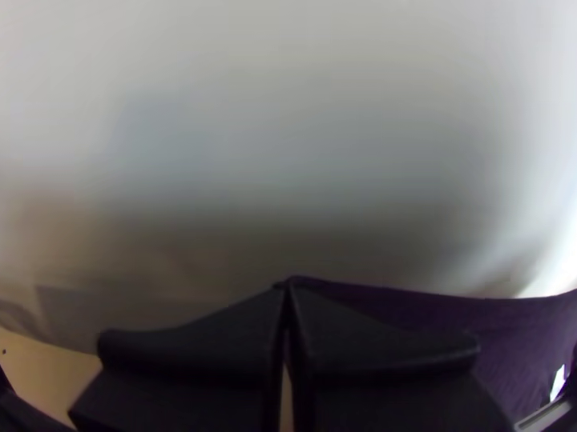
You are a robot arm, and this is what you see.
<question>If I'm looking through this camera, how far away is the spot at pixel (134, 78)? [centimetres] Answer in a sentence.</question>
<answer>Relative to the camera, the spot at pixel (134, 78) sits at a depth of 15.0 centimetres.</answer>
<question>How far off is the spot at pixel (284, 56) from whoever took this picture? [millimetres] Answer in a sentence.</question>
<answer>The distance between the lens and the spot at pixel (284, 56) is 162 millimetres.</answer>
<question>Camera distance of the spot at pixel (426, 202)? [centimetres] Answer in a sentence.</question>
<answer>In this image, the depth of the spot at pixel (426, 202) is roughly 27.6 centimetres.</answer>
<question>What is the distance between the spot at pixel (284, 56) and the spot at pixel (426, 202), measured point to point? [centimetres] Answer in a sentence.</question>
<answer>A straight line from the spot at pixel (284, 56) to the spot at pixel (426, 202) would be 21.3 centimetres long.</answer>
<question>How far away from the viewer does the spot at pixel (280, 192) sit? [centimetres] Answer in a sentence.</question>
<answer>Along the camera's viewing axis, the spot at pixel (280, 192) is 23.6 centimetres out.</answer>
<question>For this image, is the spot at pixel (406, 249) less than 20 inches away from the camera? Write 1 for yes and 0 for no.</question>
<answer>1</answer>
